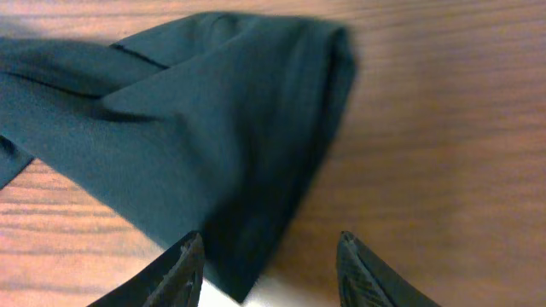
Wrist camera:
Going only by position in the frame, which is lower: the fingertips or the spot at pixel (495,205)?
The fingertips
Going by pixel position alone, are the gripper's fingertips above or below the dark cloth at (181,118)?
Below
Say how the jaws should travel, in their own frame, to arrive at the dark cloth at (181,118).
Left by 4.3 cm, up by 3.1 cm and forward by 5.6 cm
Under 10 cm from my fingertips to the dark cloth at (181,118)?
Yes
